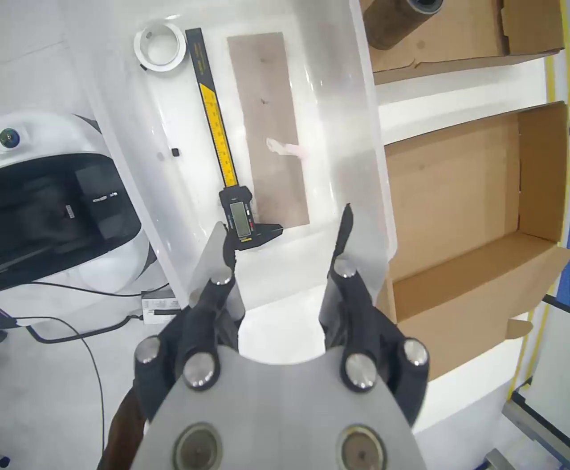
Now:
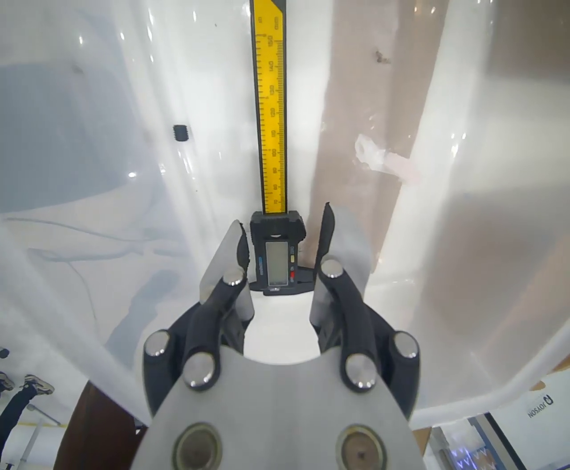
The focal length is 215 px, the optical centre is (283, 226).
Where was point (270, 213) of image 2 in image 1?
[228, 186]
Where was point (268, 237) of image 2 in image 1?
[230, 201]
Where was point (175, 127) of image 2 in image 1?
[172, 149]
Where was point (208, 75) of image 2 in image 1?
[186, 123]
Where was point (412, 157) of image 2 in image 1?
[300, 144]
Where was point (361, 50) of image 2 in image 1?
[254, 100]
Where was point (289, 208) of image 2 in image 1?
[240, 183]
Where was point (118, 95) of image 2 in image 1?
[142, 138]
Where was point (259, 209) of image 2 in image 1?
[223, 189]
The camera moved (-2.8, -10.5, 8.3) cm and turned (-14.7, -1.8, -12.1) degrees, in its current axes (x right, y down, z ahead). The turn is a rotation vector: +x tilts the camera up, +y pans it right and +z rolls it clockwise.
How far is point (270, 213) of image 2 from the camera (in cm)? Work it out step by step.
Same point in image 1: (228, 186)
Lens distortion: small
Without the rotation = (228, 186) rotated by (14.7, 1.8, 12.1) degrees = (247, 114)
Disparity in y = 114 - 213 = -99 px
Pixels from centre = 114 - 226 = -112 px
Depth = (focal length × move down - pixels from centre × move ahead) / disparity = (215 × (-10.5) - (-112) × 8.3) / (-99) = (-2257.5 - (-929.6)) / (-99) = -1327.9 / (-99) = 13.4 cm
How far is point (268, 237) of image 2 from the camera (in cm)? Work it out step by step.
Same point in image 1: (230, 201)
Lens distortion: small
Without the rotation = (230, 201) rotated by (14.7, 1.8, 12.1) degrees = (246, 132)
Disparity in y = 132 - 237 = -105 px
Pixels from centre = 132 - 226 = -94 px
Depth = (focal length × move down - pixels from centre × move ahead) / disparity = (215 × (-10.5) - (-94) × 8.3) / (-105) = (-2257.5 - (-780.2)) / (-105) = -1477.3 / (-105) = 14.1 cm
